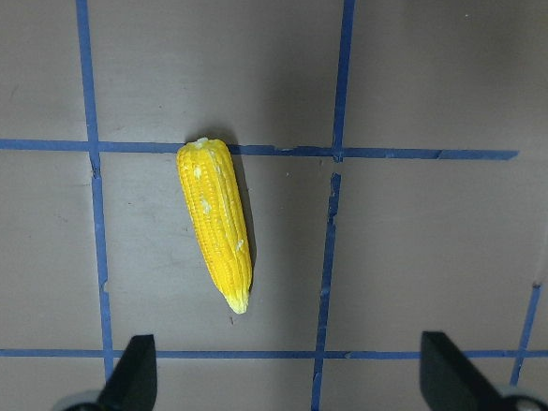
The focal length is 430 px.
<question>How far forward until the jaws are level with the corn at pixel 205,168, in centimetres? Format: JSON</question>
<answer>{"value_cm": 22}</answer>
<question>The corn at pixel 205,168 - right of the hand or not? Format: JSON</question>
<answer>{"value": false}</answer>
